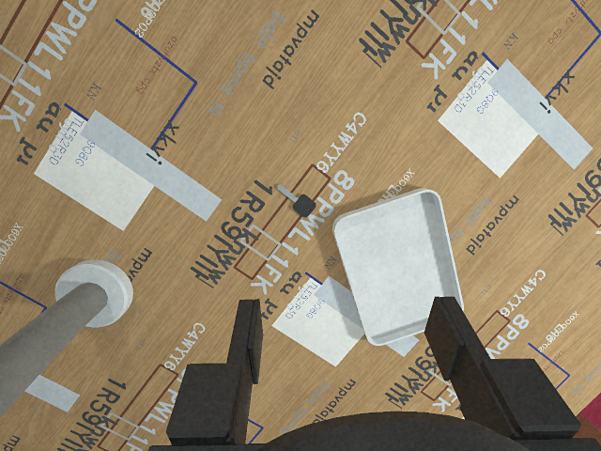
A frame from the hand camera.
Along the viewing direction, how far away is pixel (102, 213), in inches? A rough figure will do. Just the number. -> 16
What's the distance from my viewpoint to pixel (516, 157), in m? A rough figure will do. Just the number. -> 0.44
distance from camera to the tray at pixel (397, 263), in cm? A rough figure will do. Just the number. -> 46
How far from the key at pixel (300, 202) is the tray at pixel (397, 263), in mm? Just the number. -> 166
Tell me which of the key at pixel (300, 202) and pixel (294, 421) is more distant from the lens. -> pixel (294, 421)
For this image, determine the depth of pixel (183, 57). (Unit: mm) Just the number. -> 375
